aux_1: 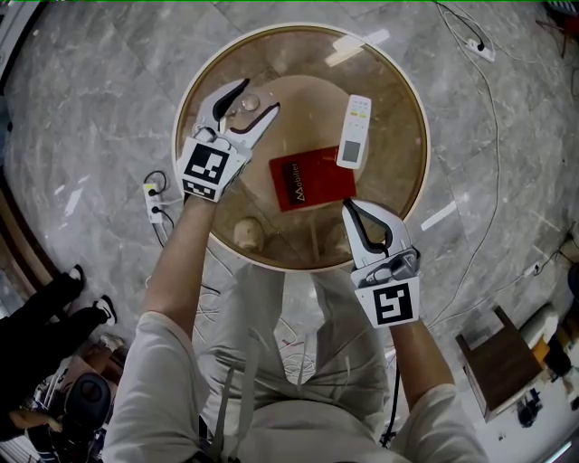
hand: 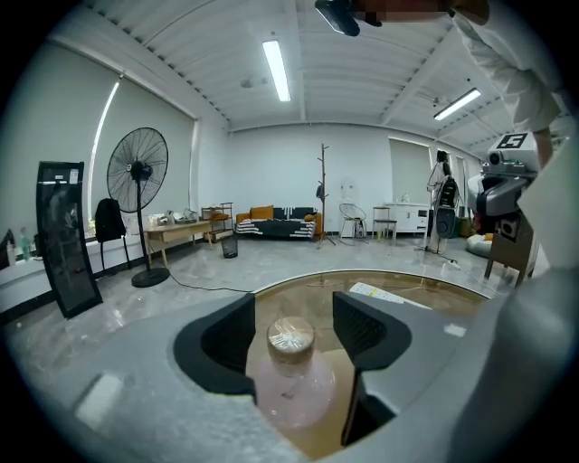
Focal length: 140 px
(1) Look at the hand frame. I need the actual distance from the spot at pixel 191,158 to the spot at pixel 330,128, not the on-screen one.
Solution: Approx. 3.10 m
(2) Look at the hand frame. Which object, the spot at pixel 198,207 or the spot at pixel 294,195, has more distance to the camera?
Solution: The spot at pixel 294,195
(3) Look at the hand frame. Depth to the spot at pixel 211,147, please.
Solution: Approx. 2.45 m
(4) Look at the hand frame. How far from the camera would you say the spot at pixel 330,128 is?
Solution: Approx. 2.75 m
